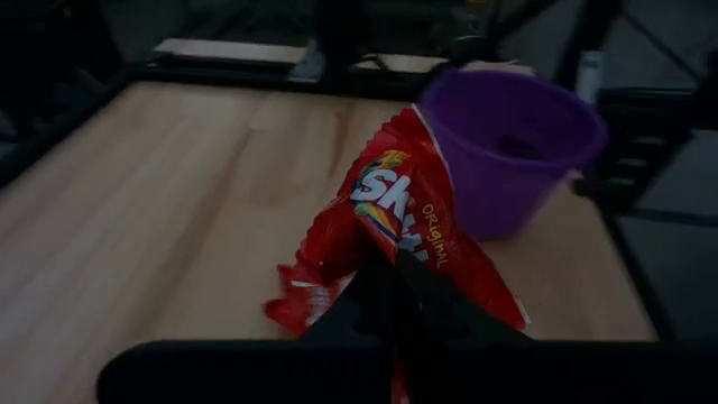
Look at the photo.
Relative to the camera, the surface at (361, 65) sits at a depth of 652 millimeters.
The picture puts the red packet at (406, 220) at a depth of 111 millimeters.
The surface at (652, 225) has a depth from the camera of 1593 millimeters.
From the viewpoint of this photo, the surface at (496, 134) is 430 millimeters away.
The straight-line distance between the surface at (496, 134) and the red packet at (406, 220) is 362 millimeters.
